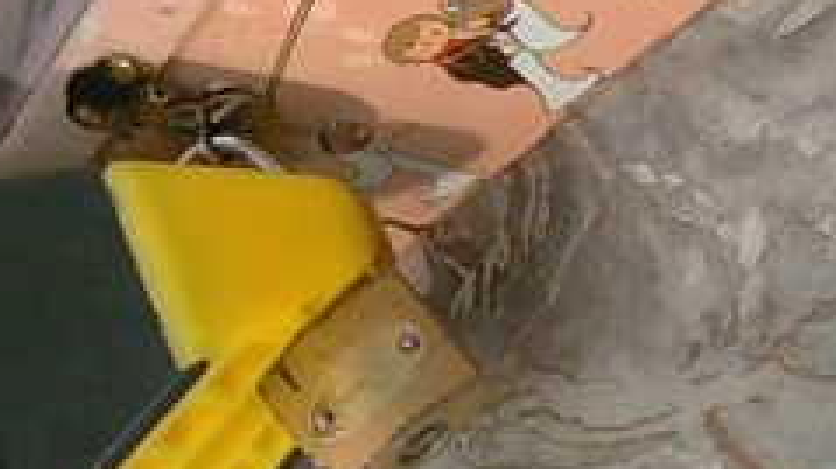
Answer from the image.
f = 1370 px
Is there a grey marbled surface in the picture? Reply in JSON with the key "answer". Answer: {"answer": "yes"}
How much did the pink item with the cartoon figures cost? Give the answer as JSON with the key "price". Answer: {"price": "can't tell from the photo"}
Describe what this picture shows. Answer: A yellow and dark gripper part is close to a small brown block-like object with two metal dots, near a pink item printed with cartoon figures and a small metallic trinket, all on a grey marbled surface.
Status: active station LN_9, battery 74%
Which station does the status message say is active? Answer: The active station is LN_9.
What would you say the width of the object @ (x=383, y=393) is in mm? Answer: Somewhere near 29 millimeters.
